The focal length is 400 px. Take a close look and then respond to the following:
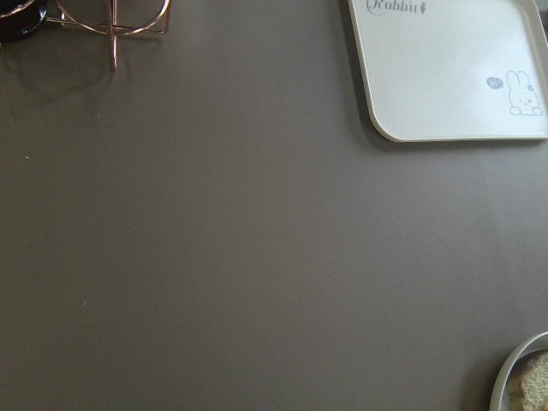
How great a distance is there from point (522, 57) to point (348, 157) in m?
0.328

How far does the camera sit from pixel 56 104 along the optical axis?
12.95 inches

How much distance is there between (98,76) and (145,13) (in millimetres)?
80

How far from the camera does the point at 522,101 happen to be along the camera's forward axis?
0.520m

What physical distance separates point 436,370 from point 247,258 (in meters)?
0.224

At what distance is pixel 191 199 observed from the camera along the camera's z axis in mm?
351

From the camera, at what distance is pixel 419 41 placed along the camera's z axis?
0.481m

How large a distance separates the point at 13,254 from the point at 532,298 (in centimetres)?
52.6

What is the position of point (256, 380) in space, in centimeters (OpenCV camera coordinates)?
(-1.5, 14.7, 33.9)

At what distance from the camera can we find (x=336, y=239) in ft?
1.282

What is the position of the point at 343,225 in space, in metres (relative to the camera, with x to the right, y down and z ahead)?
(0.069, 0.018, 0.397)

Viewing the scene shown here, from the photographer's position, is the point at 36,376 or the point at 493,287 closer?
the point at 36,376

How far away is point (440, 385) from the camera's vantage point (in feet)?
1.303

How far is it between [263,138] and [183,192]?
9.4 cm

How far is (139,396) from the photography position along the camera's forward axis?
307mm

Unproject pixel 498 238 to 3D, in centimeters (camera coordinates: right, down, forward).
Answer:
(26.0, 3.6, 46.2)

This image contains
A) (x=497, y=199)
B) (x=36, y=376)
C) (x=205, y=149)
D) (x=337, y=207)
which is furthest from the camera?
(x=497, y=199)

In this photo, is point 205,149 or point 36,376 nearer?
point 36,376

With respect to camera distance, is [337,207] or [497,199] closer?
[337,207]

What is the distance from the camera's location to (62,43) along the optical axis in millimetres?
340

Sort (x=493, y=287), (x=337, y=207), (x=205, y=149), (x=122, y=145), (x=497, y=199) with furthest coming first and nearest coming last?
(x=497, y=199) → (x=493, y=287) → (x=337, y=207) → (x=205, y=149) → (x=122, y=145)

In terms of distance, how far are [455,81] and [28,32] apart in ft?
1.488

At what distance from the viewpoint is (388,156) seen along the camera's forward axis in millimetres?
432
